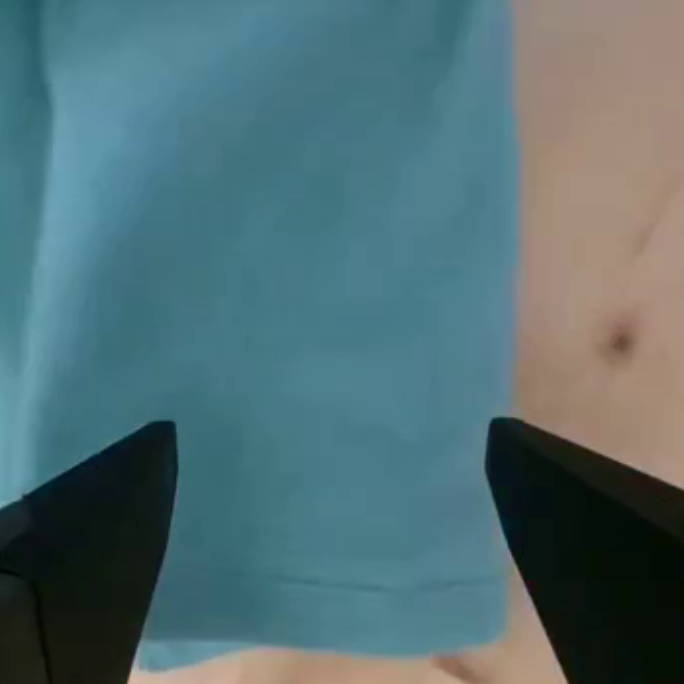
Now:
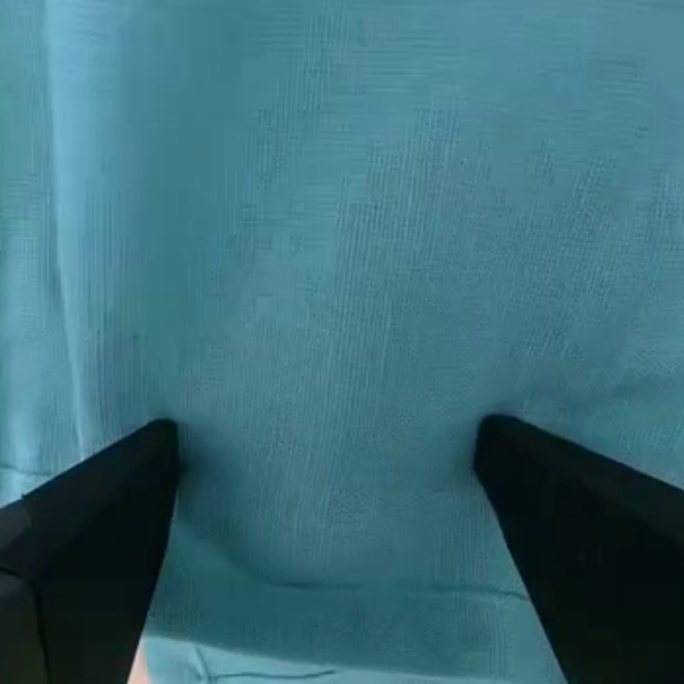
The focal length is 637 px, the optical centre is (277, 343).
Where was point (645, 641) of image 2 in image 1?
on the gripper
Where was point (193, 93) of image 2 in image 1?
[143, 254]
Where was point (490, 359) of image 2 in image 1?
[341, 408]
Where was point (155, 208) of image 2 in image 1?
[123, 326]
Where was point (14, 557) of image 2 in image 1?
on the gripper
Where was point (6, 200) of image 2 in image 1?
[28, 326]
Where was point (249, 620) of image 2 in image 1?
[201, 597]
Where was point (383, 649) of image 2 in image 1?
[291, 610]
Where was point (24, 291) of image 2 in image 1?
[41, 384]
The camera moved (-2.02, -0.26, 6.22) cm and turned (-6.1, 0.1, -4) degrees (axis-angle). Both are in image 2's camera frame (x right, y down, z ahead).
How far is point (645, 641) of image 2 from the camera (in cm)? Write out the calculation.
In image 1: it moves with the camera, so can't triangulate
Depth by eye ≈ 6.9 cm
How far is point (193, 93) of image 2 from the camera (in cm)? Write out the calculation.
In image 1: (143, 254)
Lens distortion: small
Corrected for the turn = (143, 254) rotated by (6.1, -0.1, 4) degrees = (148, 174)
Shift in y = 174 − 93 = 81 px
Pixels from centre = 174 − 343 = -169 px
Depth = (focal length × move down − pixels from centre × move ahead) ÷ shift = (637 × (-0.26) − (-169) × 6.22) ÷ 81 = (-165.62 − (-1051.18)) ÷ 81 = 885.56 ÷ 81 = 10.9 cm
